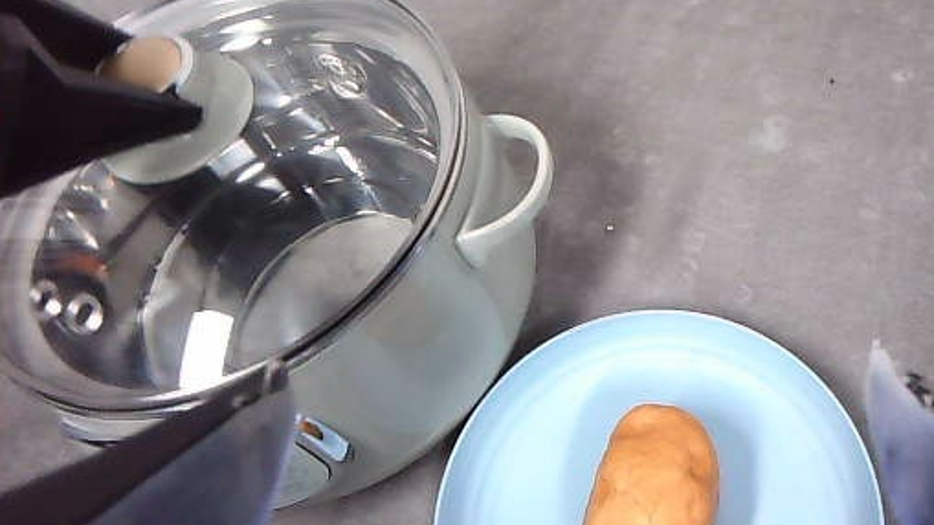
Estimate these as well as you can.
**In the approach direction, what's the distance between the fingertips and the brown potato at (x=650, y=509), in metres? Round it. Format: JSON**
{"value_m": 0.16}

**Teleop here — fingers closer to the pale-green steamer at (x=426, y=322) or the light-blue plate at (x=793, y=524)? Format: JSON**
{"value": "pale-green steamer"}

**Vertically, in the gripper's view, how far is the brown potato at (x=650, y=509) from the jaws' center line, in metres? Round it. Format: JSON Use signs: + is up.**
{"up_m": -0.16}

